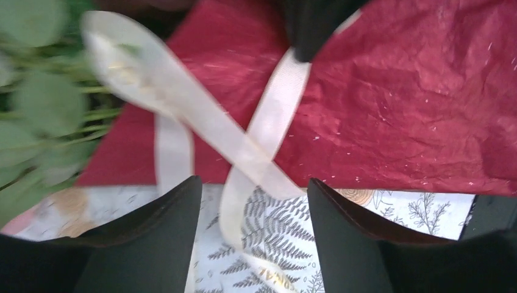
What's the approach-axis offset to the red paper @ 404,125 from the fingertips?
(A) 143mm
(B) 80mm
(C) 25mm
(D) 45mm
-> (D) 45mm
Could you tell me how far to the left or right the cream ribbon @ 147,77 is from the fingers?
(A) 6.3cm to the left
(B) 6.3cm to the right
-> (A) 6.3cm to the left
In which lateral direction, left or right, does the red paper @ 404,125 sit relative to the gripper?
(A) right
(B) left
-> (A) right
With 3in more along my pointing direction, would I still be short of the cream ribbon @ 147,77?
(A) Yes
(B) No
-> (B) No
